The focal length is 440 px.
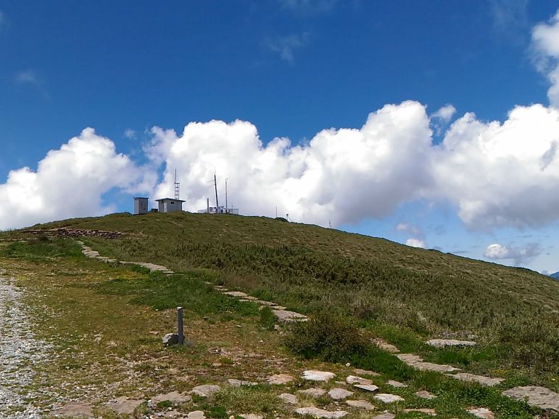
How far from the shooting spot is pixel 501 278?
47971 mm

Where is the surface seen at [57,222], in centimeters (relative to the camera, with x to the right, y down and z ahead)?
(-3113, 183, 5980)

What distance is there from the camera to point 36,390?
747 cm

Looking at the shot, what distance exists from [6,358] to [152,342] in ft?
10.5

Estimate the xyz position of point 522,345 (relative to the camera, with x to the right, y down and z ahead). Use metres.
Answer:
(5.06, 2.87, 9.61)

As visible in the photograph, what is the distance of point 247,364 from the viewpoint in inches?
369

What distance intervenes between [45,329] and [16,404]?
5.43 m

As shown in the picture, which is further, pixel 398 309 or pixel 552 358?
pixel 398 309

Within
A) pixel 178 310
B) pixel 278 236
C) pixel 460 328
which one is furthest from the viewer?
pixel 278 236

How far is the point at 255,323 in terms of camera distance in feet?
43.5

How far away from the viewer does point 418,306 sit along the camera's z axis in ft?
57.5

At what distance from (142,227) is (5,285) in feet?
119

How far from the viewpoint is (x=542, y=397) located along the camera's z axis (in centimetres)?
709

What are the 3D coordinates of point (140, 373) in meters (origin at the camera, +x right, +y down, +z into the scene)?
(-2.78, 3.29, 8.63)

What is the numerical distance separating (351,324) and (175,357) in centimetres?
470

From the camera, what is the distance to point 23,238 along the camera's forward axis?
3855 centimetres

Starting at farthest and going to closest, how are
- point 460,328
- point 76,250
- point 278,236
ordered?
point 278,236, point 76,250, point 460,328

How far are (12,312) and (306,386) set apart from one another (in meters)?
10.7

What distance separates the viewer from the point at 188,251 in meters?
33.4

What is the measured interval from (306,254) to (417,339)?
101 ft

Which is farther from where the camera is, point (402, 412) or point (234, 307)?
point (234, 307)

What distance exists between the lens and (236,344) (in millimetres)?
11027

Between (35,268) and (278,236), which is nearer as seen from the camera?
(35,268)
